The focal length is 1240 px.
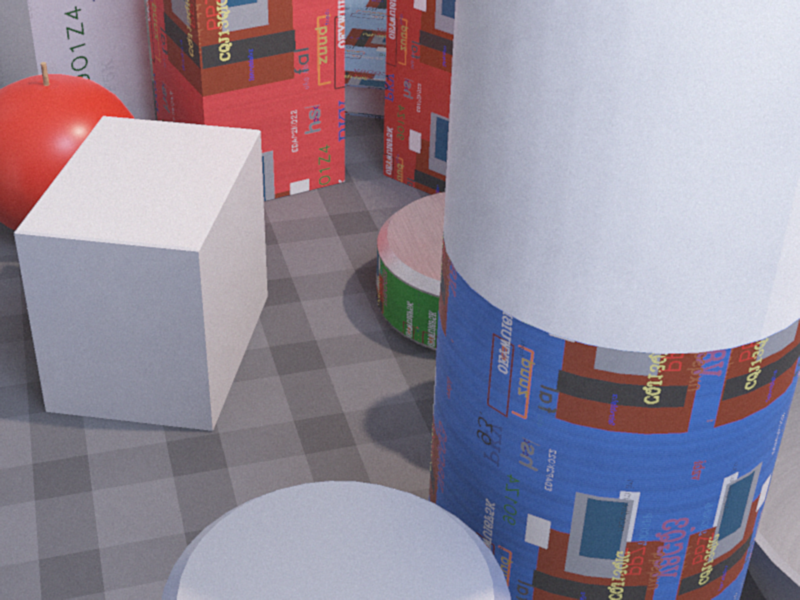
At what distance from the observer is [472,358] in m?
0.28

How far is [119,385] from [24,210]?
0.12 metres

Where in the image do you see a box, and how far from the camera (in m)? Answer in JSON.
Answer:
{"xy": [147, 271], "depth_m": 0.427}

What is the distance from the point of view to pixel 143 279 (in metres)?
0.43

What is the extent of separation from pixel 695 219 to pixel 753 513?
9.9 centimetres

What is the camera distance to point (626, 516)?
0.922 ft

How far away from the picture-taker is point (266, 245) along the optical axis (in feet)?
1.88

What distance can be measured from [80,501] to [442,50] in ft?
0.87

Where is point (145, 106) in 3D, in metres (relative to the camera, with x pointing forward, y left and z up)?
(0.663, 0.136, 0.104)

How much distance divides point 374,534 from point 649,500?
0.06 meters

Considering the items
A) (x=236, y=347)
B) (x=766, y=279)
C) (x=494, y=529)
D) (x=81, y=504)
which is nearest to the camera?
(x=766, y=279)

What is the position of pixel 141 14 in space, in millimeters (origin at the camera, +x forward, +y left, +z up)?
(636, 133, 147)

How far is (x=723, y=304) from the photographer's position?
0.25 m

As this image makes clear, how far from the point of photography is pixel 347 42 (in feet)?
2.37

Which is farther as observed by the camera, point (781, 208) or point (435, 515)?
point (435, 515)

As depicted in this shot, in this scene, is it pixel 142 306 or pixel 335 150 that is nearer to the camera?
pixel 142 306

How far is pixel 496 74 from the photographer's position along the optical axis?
0.24 m

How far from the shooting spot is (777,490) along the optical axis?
419mm
